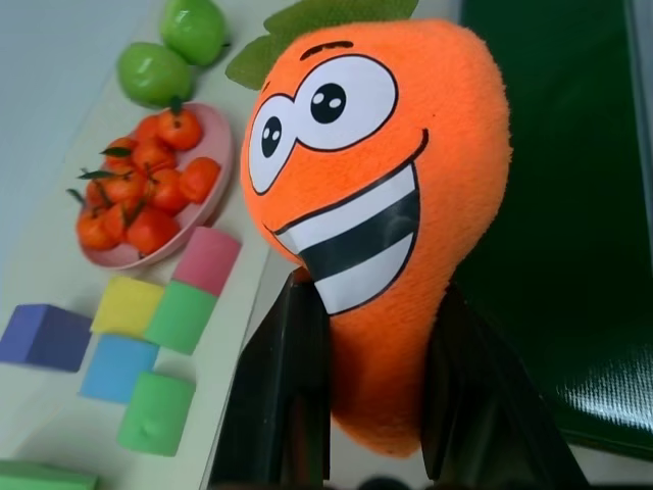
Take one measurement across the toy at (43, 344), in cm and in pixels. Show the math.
Actual size ≈ 5.2 cm
Opposite edges: (40, 367), (50, 305)
Size in pixels = √((50 - 40)² + (367 - 305)²) = 63 px
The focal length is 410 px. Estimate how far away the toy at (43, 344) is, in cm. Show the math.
Distance from the camera = focal length × actual size / size in pixels = 410 × 5.2 / 63 = 33.8 cm
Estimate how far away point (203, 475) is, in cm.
26.4
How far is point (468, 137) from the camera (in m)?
0.07
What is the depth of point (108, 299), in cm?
33.1
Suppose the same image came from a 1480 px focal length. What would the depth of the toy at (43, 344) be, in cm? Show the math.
Distance from the camera = focal length × actual size / size in pixels = 1480 × 5.2 / 63 = 122.2 cm
